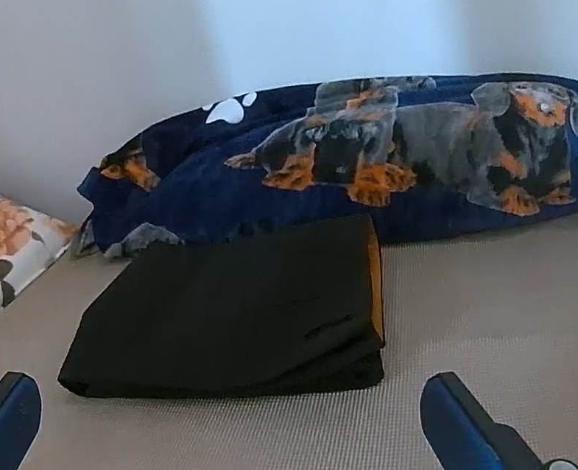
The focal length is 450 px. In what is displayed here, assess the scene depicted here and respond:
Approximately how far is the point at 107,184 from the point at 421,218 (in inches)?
17.37

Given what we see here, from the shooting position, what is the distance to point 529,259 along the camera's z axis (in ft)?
1.469

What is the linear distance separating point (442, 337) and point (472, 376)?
0.053m

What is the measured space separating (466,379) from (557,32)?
48.4cm

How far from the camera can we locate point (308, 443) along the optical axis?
0.312 m

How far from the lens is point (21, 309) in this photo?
21.79 inches

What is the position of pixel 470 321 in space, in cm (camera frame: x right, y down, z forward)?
(16.9, 7.8, 39.1)

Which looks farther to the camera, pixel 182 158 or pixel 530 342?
pixel 182 158

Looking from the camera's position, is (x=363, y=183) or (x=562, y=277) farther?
(x=363, y=183)

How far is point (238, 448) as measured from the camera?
319mm

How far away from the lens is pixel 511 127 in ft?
1.492

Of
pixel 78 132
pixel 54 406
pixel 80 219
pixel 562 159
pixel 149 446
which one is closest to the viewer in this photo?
pixel 149 446

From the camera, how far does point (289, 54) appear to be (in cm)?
61.8

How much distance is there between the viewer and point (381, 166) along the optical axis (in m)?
0.502

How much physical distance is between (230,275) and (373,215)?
6.96 inches

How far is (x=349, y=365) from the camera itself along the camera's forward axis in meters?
0.344

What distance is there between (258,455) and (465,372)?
0.581 feet

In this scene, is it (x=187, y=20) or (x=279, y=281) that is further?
(x=187, y=20)

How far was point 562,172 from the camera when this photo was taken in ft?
1.478

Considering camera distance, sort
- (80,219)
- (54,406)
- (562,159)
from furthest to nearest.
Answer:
(80,219)
(562,159)
(54,406)

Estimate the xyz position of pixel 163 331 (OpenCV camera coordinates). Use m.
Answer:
(-0.115, 0.090, 0.403)

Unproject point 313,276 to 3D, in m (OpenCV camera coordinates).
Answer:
(0.022, 0.038, 0.415)

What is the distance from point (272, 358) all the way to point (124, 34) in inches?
22.33
